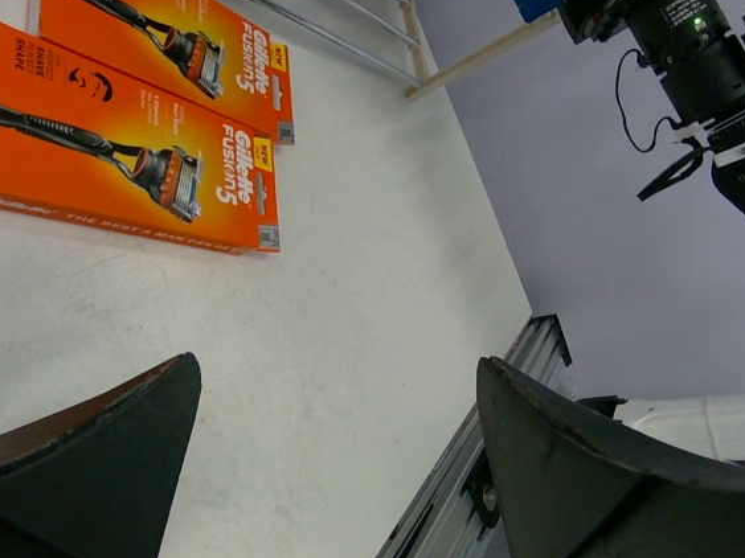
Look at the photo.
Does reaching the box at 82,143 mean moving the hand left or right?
left
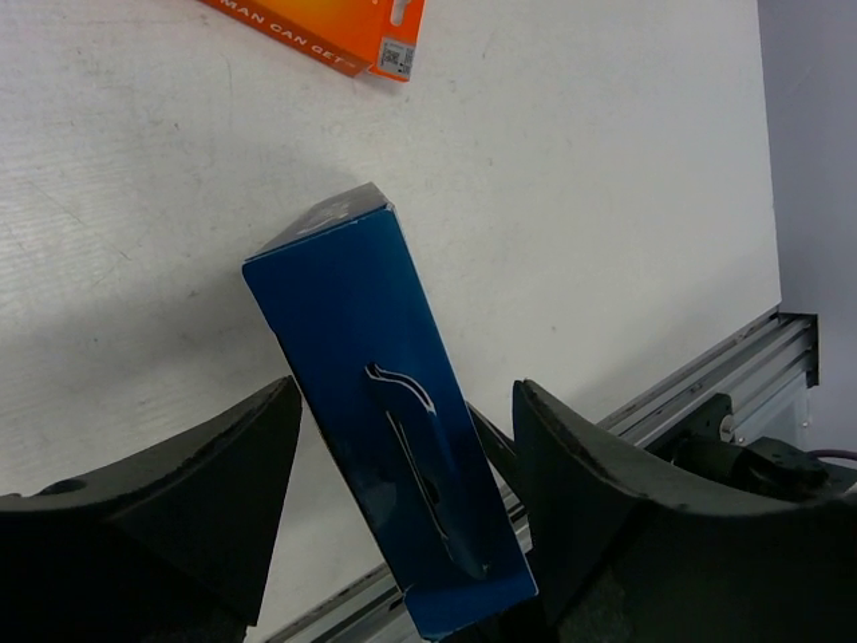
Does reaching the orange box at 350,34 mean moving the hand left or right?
left
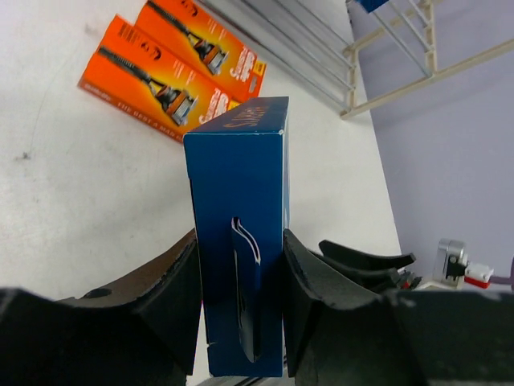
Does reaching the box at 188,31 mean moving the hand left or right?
left
